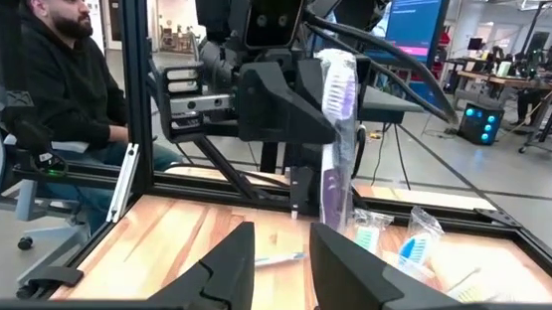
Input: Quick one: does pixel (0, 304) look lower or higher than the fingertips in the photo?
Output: lower
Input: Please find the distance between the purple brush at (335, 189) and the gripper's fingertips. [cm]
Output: 10.3 cm
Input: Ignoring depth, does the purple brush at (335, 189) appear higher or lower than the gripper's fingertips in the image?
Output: higher
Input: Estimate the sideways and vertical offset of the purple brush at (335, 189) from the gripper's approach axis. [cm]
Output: 4.2 cm to the right, 2.1 cm down
